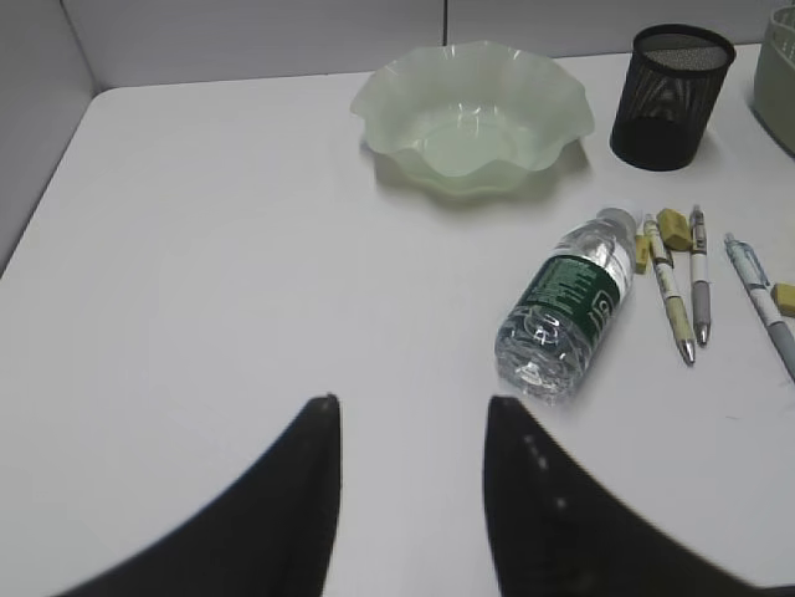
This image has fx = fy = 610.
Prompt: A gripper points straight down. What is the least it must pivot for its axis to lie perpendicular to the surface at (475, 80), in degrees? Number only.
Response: 63

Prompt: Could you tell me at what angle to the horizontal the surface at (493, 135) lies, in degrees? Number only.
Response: 0

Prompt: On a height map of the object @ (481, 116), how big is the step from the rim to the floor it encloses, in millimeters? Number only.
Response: 52

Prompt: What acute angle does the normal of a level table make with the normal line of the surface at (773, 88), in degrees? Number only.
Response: 80

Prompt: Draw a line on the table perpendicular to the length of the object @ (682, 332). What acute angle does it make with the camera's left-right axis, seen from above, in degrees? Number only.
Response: 6

